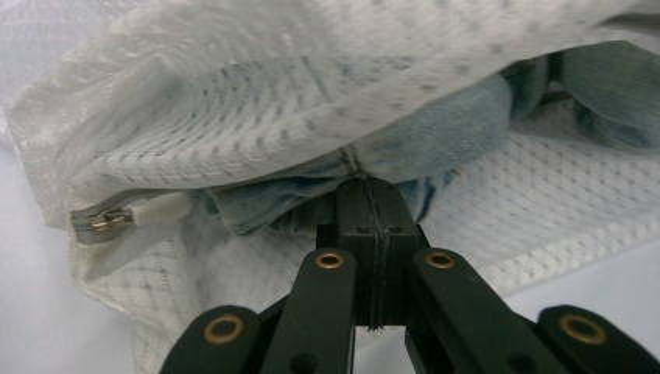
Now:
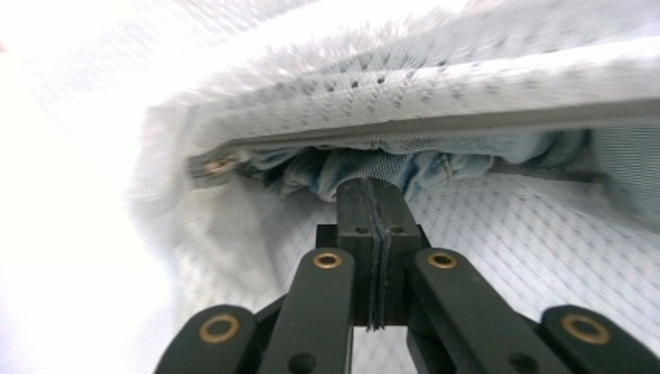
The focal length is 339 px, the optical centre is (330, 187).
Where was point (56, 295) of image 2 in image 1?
[15, 243]
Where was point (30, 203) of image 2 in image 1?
out of view
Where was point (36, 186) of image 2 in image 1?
out of view
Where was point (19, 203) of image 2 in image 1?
out of view
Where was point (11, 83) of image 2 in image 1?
out of view
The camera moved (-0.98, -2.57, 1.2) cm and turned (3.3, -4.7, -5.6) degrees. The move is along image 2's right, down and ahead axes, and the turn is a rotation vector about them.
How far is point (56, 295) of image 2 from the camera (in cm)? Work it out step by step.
Match in image 1: (15, 243)
Lens distortion: small
Corrected for the turn = (15, 243) rotated by (-3.3, 4.7, 5.6) degrees = (56, 231)
Disparity in y = 231 − 295 = -64 px
Pixels from centre = 231 − 187 = 44 px
Depth = (focal length × move down − pixels from centre × move ahead) ÷ disparity = (339 × (-2.57) − 44 × 1.2) ÷ (-64) = (-871.23 − 52.8) ÷ (-64) = -924.03 ÷ (-64) = 14.4 cm
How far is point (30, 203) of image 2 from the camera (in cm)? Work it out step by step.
Match in image 1: out of view, so can't triangulate
Estimated depth ≈ 17.0 cm
